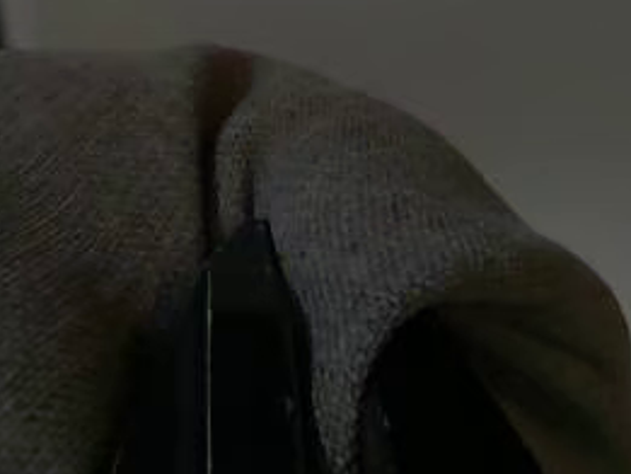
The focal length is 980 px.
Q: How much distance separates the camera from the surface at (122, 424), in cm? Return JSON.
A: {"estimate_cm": 8.1}
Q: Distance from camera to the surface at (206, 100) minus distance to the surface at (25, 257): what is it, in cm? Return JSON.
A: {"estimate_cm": 3.2}
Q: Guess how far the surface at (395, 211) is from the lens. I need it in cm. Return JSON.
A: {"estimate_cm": 9.2}
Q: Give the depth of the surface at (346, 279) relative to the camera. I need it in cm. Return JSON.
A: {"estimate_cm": 8.3}
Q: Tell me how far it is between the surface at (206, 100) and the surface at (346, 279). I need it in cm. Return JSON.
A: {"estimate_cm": 4.6}
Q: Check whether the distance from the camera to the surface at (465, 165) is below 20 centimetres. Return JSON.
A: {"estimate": true}
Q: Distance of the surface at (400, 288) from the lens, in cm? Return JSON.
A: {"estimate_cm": 8.0}
